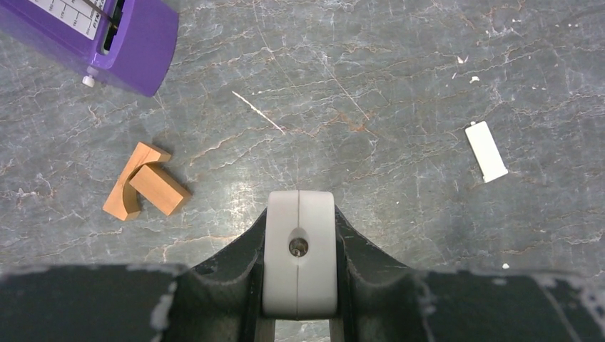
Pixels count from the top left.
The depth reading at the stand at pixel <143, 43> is 27.5 cm.
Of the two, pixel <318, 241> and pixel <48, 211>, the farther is pixel <48, 211>.
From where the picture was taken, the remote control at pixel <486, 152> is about 32.2 cm away.
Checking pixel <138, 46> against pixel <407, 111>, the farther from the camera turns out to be pixel <407, 111>.
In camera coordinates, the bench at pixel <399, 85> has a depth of 32.2 cm.
